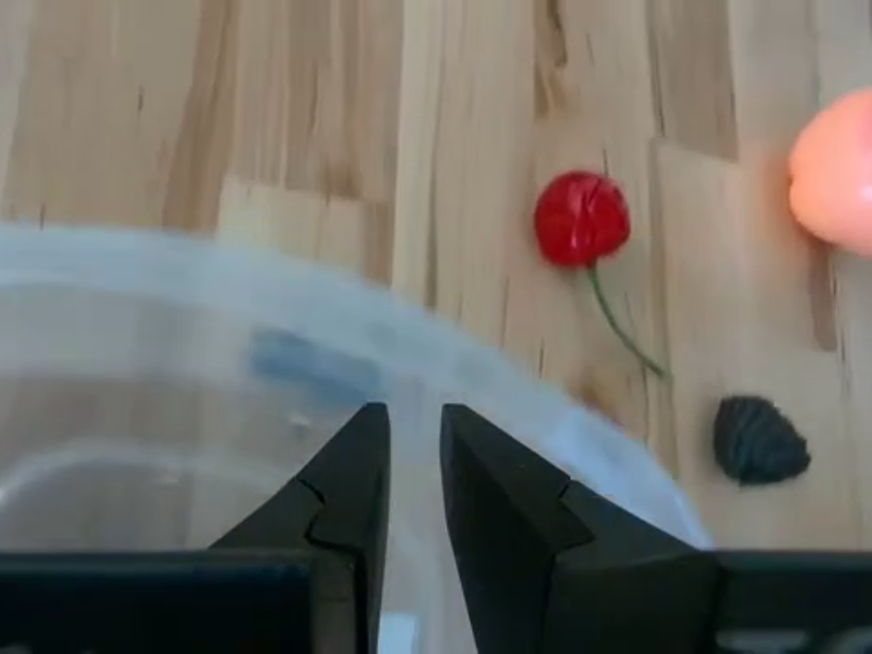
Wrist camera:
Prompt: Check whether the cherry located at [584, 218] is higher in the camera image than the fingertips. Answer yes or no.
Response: Yes.

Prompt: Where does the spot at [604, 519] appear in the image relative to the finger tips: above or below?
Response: The spot at [604, 519] appears below the finger tips in the image.

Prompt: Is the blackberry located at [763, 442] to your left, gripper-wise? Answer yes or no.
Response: No

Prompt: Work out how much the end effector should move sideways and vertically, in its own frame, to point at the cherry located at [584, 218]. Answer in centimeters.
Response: The alignment correction needed for the cherry located at [584, 218] in the tool frame is 4.7 centimeters to the right and 3.0 centimeters up.

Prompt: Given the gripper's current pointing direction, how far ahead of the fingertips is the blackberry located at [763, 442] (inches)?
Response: 1.9 inches from the fingertips.

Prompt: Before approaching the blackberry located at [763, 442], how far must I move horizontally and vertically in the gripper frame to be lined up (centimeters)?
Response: Move the gripper 10.1 centimeters to the right and 3.1 centimeters down.

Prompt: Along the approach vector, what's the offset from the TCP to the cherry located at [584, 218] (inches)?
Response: Looks like 2.5 inches.

